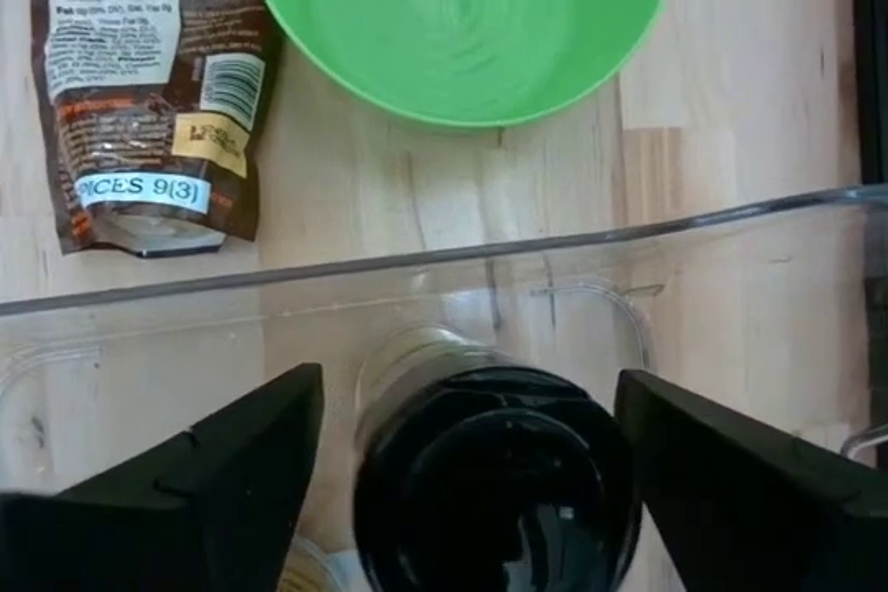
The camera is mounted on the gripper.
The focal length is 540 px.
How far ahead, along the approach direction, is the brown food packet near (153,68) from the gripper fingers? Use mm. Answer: About 81 millimetres.
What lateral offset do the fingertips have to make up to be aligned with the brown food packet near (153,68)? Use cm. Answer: Left by 9.3 centimetres.
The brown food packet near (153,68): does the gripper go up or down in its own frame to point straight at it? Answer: Up.
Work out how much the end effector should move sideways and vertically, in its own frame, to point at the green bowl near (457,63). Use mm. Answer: Right by 1 millimetre and up by 67 millimetres.
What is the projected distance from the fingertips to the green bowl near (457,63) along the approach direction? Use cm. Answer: About 10.5 centimetres.
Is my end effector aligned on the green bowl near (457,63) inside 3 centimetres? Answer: Nope.
